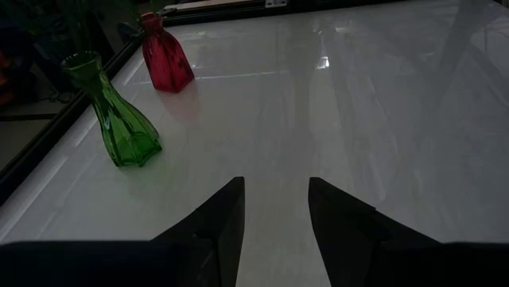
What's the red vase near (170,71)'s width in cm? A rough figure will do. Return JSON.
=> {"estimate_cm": 6}
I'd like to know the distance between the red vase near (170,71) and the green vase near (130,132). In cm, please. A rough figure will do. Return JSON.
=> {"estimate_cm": 15}
